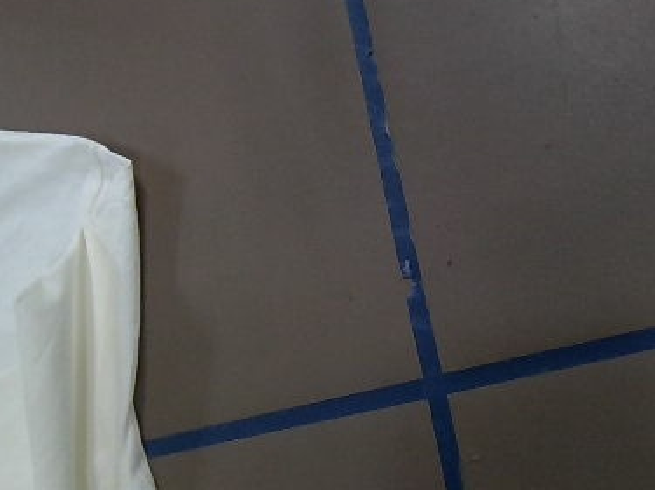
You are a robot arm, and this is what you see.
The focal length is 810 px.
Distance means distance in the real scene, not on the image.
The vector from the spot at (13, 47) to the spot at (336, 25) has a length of 0.210 m.
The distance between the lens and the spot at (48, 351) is 0.461 m.
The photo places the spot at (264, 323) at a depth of 0.427 m.
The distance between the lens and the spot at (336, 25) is 0.434 m.
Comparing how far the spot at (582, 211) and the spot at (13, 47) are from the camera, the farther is the spot at (13, 47).
